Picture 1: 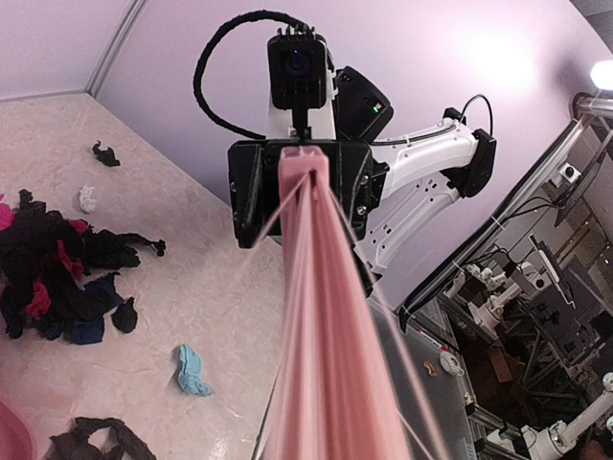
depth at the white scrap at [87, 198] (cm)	44.0
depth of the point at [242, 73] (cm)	68.7
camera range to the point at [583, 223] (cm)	302.7
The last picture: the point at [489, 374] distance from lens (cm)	253.9
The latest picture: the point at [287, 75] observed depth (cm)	19.0
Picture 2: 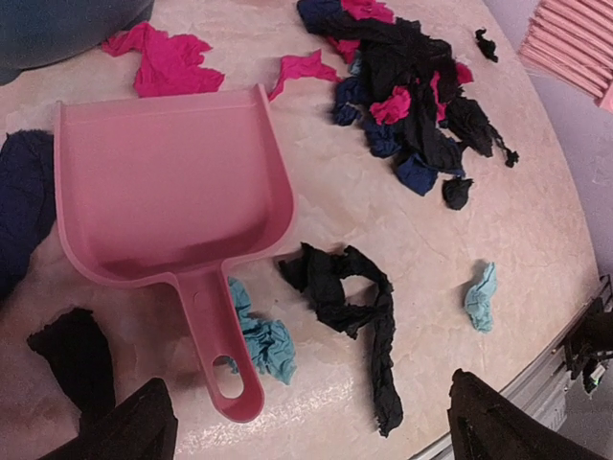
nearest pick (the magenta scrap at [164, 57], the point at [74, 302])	point at [74, 302]
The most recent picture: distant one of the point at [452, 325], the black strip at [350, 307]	point at [452, 325]
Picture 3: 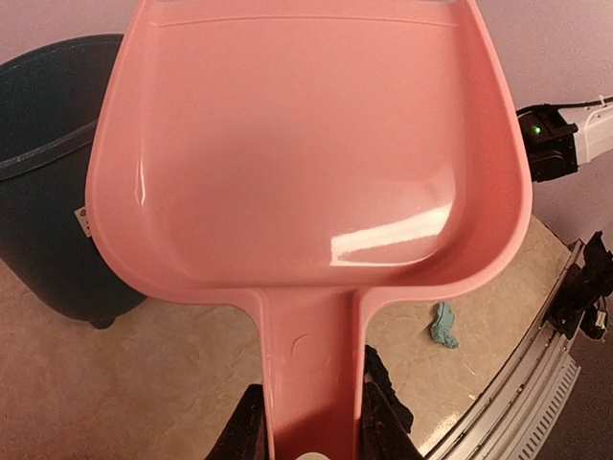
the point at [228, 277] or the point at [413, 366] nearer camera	point at [228, 277]
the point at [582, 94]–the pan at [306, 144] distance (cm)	73.0
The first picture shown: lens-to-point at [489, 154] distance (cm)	45.2
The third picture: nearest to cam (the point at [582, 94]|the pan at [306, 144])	pan at [306, 144]
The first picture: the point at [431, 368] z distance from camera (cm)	73.3
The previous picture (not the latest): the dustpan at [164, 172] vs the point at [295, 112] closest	dustpan at [164, 172]
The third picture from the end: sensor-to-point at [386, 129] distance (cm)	70.4
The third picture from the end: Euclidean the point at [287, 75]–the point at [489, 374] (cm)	318.2
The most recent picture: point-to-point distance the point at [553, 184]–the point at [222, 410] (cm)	79.8
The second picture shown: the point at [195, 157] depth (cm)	21.3
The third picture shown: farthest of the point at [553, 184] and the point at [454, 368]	point at [553, 184]
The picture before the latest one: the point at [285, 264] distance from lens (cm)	21.2
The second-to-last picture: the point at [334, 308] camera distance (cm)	20.7
